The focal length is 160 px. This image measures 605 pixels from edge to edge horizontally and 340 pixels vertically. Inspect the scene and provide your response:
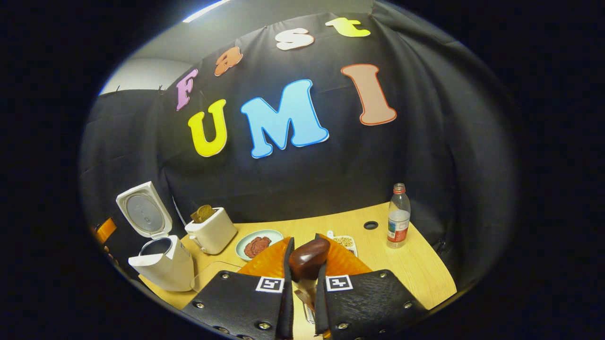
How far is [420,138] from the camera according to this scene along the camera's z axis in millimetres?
461

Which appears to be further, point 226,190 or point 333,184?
point 226,190

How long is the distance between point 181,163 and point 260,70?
79.9cm

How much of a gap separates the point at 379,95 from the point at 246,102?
1.859ft

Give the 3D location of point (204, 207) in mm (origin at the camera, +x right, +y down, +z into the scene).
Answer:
(-441, 175, 554)

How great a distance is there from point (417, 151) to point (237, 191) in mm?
854

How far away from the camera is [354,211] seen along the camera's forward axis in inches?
24.53

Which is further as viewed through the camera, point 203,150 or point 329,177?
point 203,150

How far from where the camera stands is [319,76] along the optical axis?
1.582 ft

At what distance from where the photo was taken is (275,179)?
65.1 cm

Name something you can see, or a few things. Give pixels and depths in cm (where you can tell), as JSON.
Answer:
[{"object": "wooden spoon", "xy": [308, 257], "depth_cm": 8.8}, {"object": "pale green plate", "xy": [240, 248], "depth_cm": 50.1}, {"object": "white toaster", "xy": [211, 231], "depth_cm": 49.5}, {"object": "table", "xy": [415, 269]}, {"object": "chopstick holder", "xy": [307, 311]}]

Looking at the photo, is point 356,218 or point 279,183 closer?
point 356,218

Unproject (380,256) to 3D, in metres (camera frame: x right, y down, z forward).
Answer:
(0.222, 0.273, 0.333)

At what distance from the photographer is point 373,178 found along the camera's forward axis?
56.6cm

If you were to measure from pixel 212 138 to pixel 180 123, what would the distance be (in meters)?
0.381

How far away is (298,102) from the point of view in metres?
0.530

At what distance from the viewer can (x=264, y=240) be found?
528mm

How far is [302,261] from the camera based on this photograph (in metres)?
0.085
